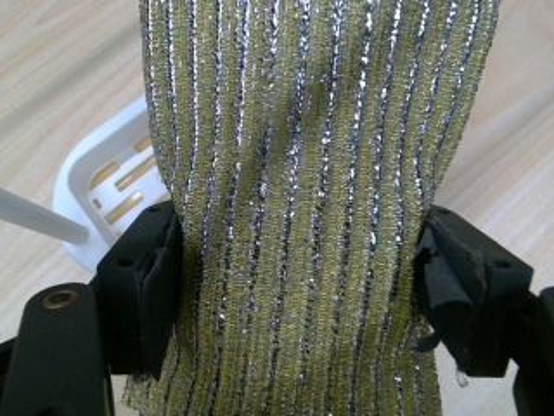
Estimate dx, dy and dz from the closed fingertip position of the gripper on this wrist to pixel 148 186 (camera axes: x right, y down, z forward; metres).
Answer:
(-0.059, -0.016, 0.039)

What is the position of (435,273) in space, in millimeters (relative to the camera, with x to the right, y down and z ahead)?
(33, 13, 79)

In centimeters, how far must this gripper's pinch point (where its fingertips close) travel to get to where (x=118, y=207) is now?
7.9

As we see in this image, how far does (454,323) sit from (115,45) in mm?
194

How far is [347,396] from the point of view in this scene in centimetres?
8.9

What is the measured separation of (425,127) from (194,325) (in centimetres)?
6.9

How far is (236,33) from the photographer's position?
7.7 cm

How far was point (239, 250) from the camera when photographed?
0.086m

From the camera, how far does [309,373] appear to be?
8.8 centimetres

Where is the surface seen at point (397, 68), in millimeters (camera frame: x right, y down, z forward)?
(25, -29, 78)

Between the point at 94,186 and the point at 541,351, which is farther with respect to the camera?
the point at 94,186

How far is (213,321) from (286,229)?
2.7cm

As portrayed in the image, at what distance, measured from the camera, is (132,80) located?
0.597ft

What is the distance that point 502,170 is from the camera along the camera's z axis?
0.165m

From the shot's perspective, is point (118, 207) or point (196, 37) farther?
point (118, 207)

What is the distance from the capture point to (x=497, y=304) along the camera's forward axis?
66mm

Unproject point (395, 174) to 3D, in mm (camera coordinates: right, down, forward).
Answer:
(26, -7, 84)

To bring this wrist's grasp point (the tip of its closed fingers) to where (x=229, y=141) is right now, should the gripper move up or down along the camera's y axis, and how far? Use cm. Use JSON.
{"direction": "up", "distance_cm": 2.2}

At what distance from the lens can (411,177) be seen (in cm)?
8.5

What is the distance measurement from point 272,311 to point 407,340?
0.108 feet

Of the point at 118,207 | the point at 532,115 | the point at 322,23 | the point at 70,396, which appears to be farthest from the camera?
the point at 532,115

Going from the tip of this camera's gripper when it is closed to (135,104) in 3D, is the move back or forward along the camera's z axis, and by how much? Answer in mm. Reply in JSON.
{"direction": "forward", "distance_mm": 38}

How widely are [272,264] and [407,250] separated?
31mm

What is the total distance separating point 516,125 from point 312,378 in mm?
150

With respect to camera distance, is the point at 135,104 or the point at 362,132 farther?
the point at 135,104

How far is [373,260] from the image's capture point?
3.38 inches

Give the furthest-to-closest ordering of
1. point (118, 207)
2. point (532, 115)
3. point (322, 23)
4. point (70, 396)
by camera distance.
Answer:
point (532, 115) > point (118, 207) > point (322, 23) > point (70, 396)
